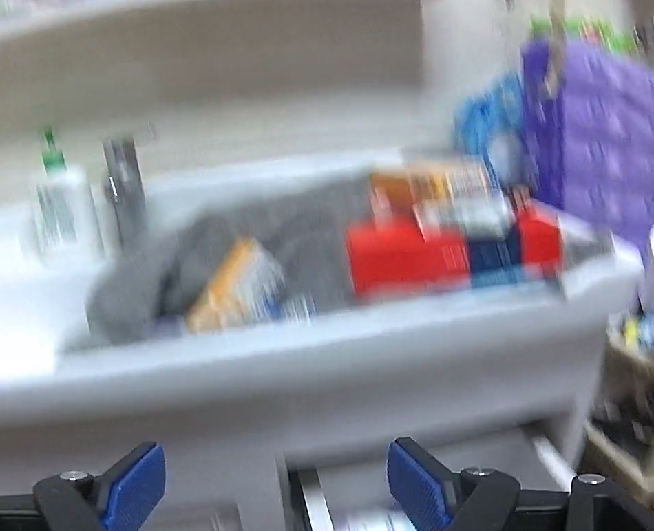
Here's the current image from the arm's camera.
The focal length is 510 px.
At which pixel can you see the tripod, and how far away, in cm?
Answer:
no tripod in view
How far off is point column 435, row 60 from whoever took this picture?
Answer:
about 76.7 cm
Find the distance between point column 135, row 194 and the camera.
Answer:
about 66.4 cm
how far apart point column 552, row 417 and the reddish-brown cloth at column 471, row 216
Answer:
reddish-brown cloth not found
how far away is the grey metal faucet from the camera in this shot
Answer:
about 64.1 cm
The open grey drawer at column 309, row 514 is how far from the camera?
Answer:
about 41.6 cm
